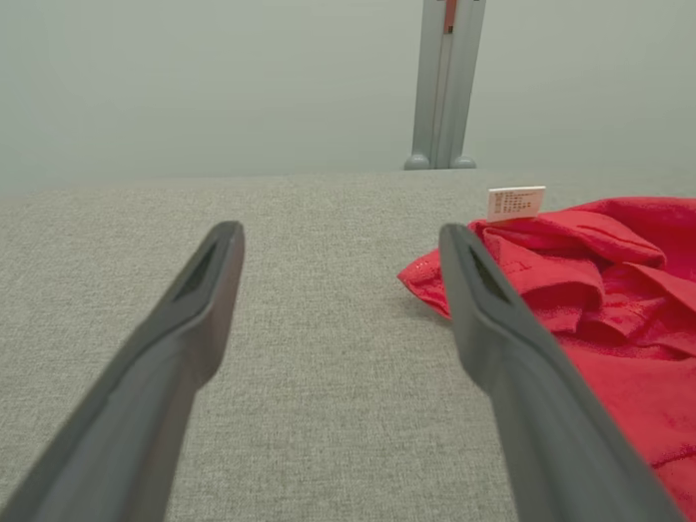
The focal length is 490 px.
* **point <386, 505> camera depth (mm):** 197
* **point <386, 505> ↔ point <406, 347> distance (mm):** 79
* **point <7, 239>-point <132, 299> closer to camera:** point <132, 299>
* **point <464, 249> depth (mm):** 100
